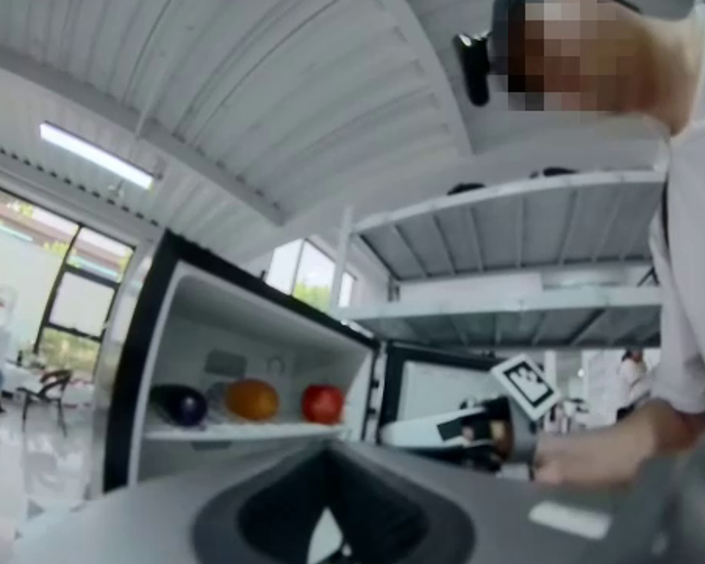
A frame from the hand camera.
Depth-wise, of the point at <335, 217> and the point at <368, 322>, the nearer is the point at <368, 322>.
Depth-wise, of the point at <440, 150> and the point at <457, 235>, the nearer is the point at <457, 235>.
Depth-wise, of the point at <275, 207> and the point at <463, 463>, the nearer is the point at <463, 463>.
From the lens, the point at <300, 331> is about 0.353 m away.
